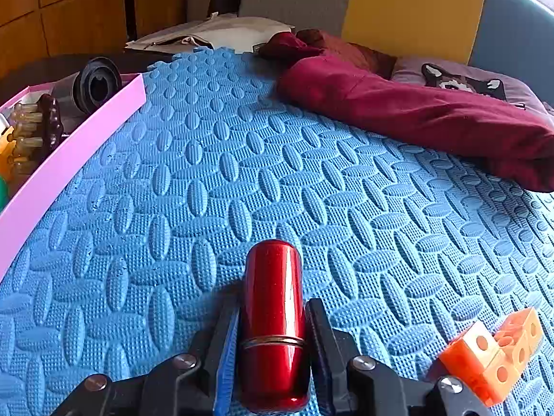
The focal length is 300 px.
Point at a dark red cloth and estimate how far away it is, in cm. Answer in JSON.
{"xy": [513, 144], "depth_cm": 19.3}
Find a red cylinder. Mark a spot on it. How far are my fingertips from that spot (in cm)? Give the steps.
Where the fingertips would meet: at (276, 308), depth ≈ 12.9 cm
Red cylinder: at (273, 368), depth ≈ 9.2 cm
Forward = object depth - fingertip depth = 9.2 - 12.9 = -3.7 cm
Right of the fingertips ≈ -0.1 cm
Down from the fingertips ≈ 1.1 cm
Distance = √(forward² + right² + down²) = √((-3.7)² + (-0.1)² + 1.1²) = 3.9 cm
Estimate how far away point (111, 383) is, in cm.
6.6
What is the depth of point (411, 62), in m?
0.603
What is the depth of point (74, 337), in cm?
10.8
